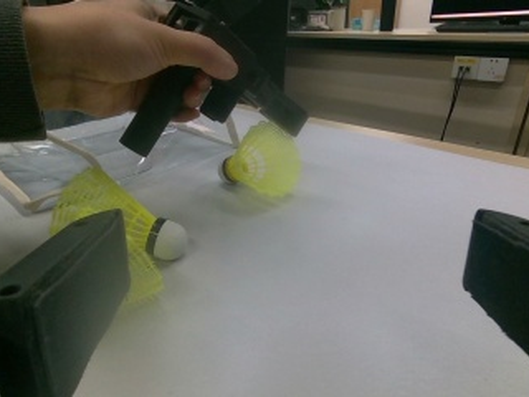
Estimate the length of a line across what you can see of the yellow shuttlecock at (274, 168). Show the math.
Physical size ≈ 6.2 cm
Edges: (240, 143), (296, 184)
Apparent size = √((296 − 240)² + (184 − 143)²) = 69 px
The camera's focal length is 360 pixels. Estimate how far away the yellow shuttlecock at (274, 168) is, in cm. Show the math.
Depth = focal length × physical size / apparent size = 360 × 6.2 / 69 = 32.3 cm
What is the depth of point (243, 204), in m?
0.32
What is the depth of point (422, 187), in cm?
34.1
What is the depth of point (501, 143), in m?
1.31
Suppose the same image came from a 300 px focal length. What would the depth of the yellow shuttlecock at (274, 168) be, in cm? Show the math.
Depth = focal length × physical size / apparent size = 300 × 6.2 / 69 = 27.0 cm
